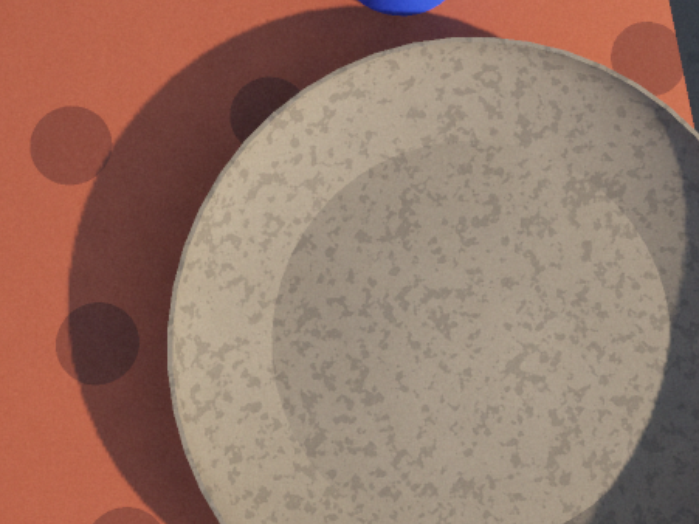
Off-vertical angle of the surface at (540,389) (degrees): 90
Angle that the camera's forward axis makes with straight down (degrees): 4
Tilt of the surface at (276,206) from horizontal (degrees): 27
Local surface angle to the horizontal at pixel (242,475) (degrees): 35
